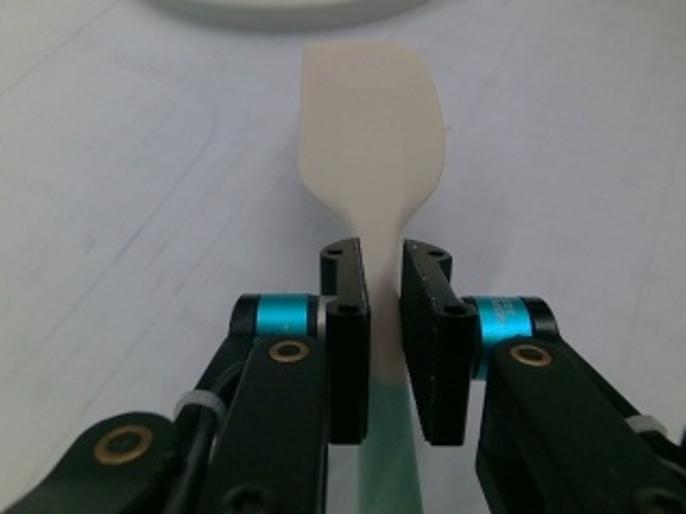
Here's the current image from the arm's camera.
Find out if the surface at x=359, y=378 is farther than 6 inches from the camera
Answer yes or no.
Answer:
No
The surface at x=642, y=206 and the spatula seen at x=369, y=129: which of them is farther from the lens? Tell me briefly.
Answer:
The surface at x=642, y=206 is the farther one.
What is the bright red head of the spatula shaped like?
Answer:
The spatula's head isn't bright red but a pale cream or beige, and it is broad and flat with a rounded side.
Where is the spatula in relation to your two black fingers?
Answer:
The spatula is between my two black fingers, with its head pointing away from me.
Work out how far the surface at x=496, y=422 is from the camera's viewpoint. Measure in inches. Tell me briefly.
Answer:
That's 2.7 inches.
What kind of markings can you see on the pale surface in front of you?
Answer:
The pale surface has faint, thin lines and streaks on it.
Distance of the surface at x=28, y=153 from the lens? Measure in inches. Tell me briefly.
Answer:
About 7.0 inches from the camera.
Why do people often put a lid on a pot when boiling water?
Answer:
A lid traps heat, so the water boils faster.
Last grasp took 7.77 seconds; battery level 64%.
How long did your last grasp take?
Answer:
My last grasp took 7.77 seconds.
